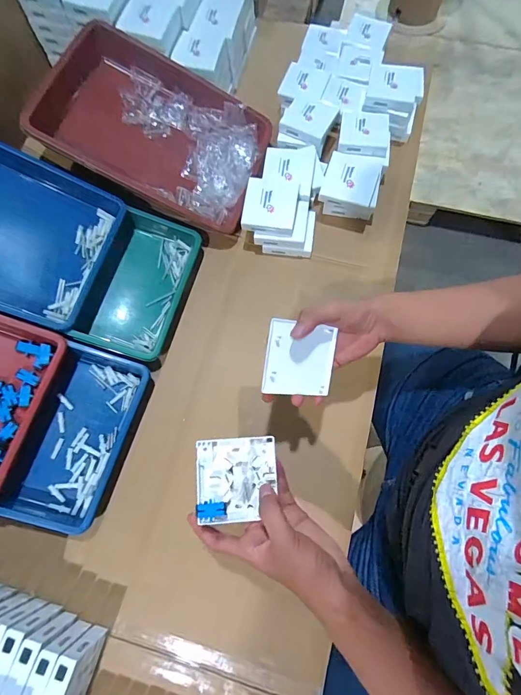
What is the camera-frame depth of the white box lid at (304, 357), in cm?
42.2
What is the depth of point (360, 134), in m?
0.64
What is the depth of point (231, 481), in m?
0.39
